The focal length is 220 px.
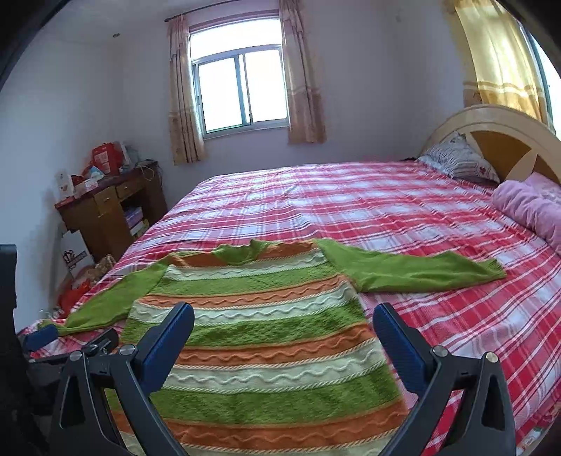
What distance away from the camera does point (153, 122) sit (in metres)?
1.840

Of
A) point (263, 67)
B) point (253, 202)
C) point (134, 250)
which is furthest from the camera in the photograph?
point (263, 67)

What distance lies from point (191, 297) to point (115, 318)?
17.5cm

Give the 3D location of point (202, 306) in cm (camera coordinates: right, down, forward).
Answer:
(-14.3, 11.7, 35.5)

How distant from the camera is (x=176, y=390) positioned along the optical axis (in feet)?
0.691

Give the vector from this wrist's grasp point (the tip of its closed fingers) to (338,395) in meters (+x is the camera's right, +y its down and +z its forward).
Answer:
(0.065, 0.143, 0.070)

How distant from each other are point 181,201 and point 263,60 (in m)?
1.897

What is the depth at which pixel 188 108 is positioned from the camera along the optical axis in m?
1.757

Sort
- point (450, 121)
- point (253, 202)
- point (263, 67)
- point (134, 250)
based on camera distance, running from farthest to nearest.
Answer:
point (263, 67), point (450, 121), point (253, 202), point (134, 250)

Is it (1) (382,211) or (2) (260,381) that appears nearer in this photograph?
(2) (260,381)

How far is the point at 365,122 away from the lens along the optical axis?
1928 mm

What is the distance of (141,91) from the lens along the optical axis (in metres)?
1.635

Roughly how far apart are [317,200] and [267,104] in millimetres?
1792

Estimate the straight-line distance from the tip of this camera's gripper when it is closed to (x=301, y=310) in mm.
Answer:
219

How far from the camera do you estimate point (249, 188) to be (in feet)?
3.424

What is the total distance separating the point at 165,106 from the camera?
1777mm

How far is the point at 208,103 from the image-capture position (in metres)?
1.903

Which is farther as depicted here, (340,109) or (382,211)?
(340,109)

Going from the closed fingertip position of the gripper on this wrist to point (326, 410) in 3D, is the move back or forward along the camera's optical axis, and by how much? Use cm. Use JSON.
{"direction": "forward", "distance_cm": 5.5}

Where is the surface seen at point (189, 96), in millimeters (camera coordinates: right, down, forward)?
(-955, -1491, 1696)

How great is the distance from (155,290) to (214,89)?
7.622 ft

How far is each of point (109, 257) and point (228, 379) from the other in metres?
1.618

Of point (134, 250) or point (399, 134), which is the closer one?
point (134, 250)

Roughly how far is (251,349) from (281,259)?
0.223m

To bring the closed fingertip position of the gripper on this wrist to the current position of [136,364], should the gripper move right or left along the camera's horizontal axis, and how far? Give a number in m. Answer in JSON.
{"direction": "left", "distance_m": 0.059}

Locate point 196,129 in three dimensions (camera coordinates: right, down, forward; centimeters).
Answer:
(-88.7, -114.9, 187.8)

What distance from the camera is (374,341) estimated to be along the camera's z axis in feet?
0.826
